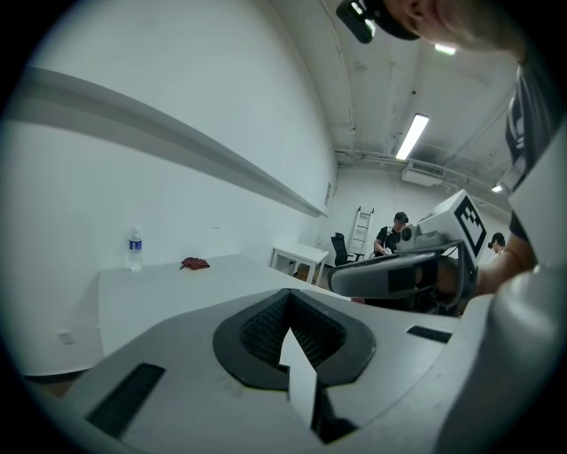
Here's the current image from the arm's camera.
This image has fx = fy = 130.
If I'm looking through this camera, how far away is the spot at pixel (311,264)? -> approximately 131.7 cm
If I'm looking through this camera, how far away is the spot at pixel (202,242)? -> approximately 72.8 cm
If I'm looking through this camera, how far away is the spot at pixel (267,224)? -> approximately 128.0 cm
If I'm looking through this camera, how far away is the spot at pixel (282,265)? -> approximately 176.1 cm
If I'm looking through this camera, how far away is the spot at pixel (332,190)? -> approximately 311.4 cm
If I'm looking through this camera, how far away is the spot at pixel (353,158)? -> approximately 271.1 cm
